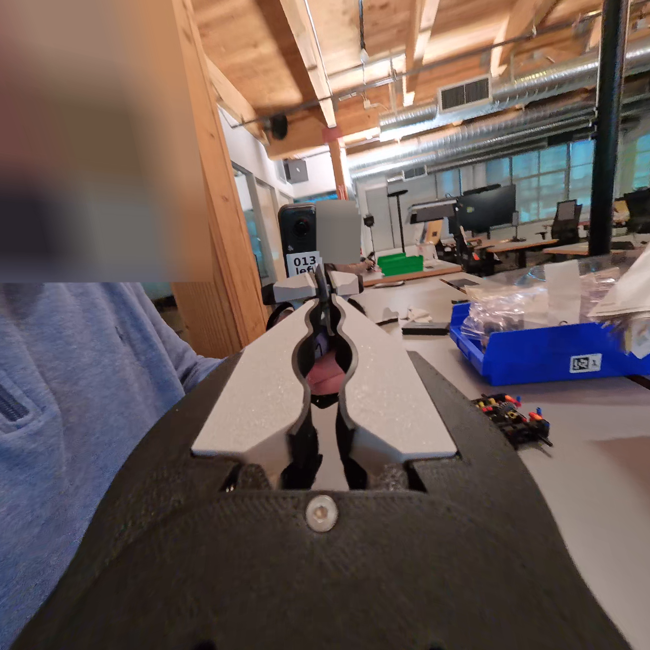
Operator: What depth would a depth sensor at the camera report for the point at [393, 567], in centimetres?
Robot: About 4.3 centimeters from the camera.
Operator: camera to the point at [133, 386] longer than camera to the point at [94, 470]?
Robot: Yes.
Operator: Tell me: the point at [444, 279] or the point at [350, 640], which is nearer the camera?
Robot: The point at [350, 640], I think.
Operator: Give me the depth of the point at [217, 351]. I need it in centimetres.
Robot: 72.7 centimeters from the camera.
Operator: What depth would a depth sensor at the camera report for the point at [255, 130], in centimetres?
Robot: The camera is 442.7 centimeters from the point at [255, 130].
